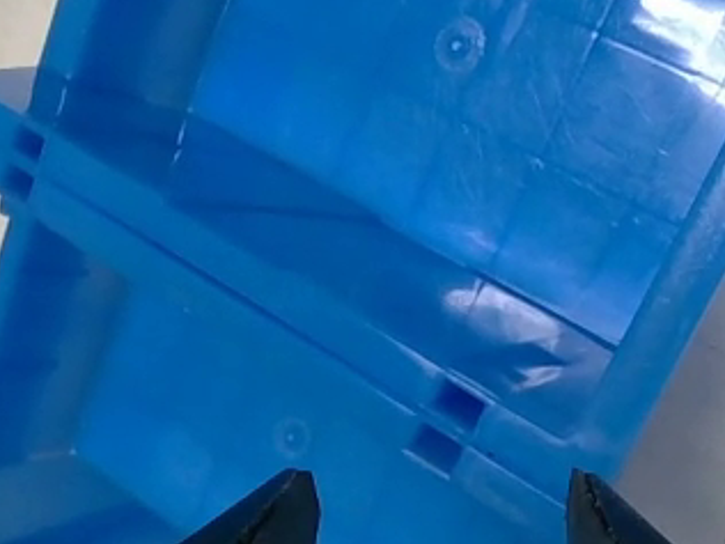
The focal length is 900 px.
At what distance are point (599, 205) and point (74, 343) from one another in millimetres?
210

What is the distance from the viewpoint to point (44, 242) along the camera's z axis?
33.4 cm

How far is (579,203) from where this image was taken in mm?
286

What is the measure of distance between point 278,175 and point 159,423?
11.9 cm

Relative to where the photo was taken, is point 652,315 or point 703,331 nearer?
point 652,315

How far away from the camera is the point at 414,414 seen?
0.196 meters

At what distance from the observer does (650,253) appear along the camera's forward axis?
0.275 m

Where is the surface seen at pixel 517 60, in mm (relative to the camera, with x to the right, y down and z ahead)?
(50, -68, 297)

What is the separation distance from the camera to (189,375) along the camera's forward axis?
0.362 metres

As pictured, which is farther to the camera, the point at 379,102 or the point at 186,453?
the point at 186,453

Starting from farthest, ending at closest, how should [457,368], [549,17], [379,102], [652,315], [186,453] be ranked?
1. [186,453]
2. [379,102]
3. [549,17]
4. [457,368]
5. [652,315]

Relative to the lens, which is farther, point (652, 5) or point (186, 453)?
point (186, 453)

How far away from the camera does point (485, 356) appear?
0.214 metres

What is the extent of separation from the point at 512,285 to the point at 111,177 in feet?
0.424

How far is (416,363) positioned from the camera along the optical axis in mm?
197

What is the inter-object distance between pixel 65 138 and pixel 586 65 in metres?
0.154

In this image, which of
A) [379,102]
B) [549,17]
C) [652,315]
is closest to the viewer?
[652,315]

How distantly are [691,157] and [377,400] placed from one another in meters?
0.134

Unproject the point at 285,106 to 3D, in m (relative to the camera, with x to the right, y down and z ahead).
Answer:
(-0.027, -0.058, 0.340)

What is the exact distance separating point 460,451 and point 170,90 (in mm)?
211

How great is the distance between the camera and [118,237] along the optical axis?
0.774ft

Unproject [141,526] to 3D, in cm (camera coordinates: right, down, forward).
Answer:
(-8.7, 10.0, 35.7)

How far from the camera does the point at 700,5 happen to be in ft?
0.881
